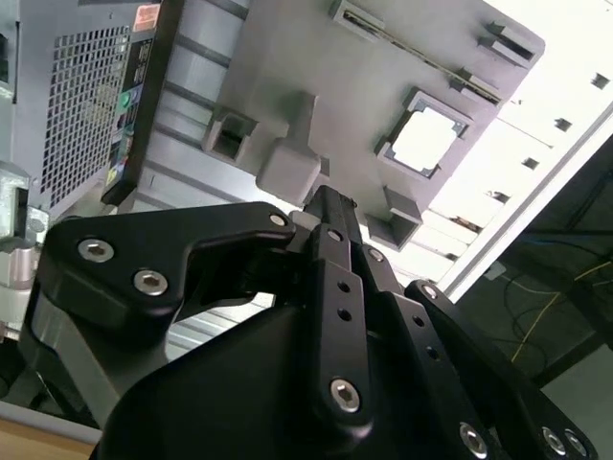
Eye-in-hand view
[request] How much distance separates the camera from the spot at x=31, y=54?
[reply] 16.4 centimetres
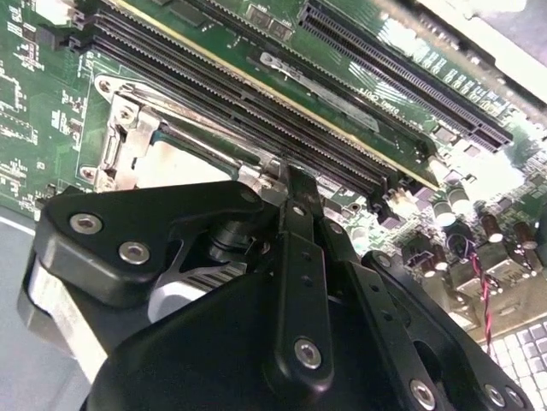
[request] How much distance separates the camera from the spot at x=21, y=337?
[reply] 17.6 centimetres
